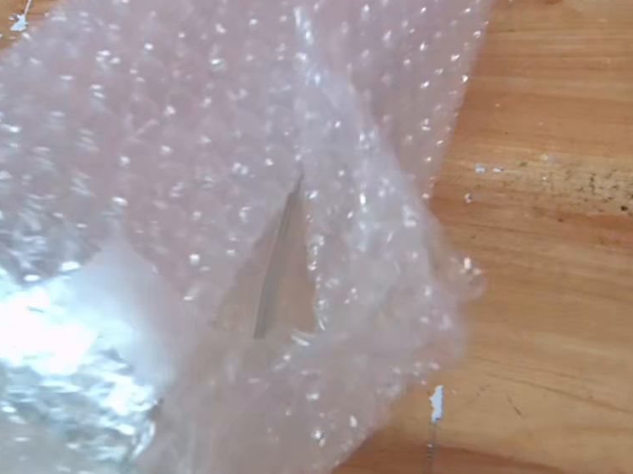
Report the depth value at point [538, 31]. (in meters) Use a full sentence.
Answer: Point [538, 31] lies at roughly 0.291 m from the camera.
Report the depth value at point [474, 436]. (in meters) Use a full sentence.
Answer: Point [474, 436] lies at roughly 0.202 m from the camera.
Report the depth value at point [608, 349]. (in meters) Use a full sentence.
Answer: Point [608, 349] lies at roughly 0.218 m from the camera.
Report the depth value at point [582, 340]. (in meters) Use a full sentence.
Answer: Point [582, 340] lies at roughly 0.219 m from the camera.
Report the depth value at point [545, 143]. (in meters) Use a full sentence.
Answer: Point [545, 143] lies at roughly 0.261 m from the camera.
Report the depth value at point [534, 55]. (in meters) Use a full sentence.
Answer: Point [534, 55] lies at roughly 0.284 m from the camera.
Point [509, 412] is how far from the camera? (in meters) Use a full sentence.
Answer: From the viewpoint of this photo, point [509, 412] is 0.207 m away.
